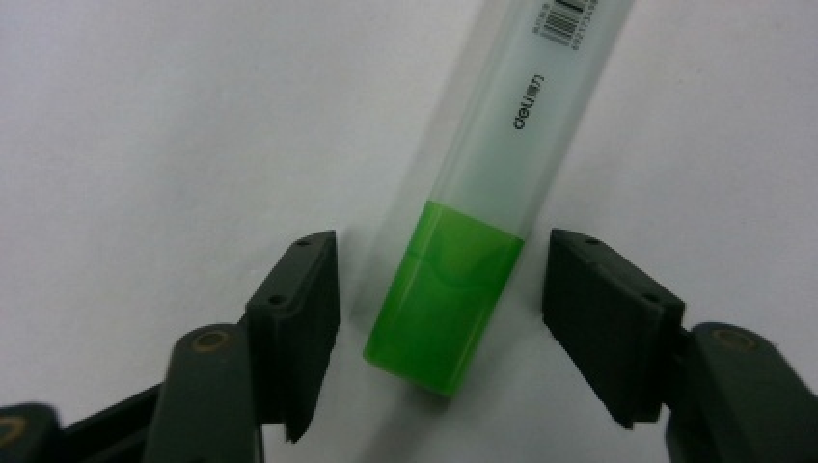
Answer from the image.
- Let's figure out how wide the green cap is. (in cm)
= 2.4
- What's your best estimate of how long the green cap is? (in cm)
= 4.0
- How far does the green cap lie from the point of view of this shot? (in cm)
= 9.6
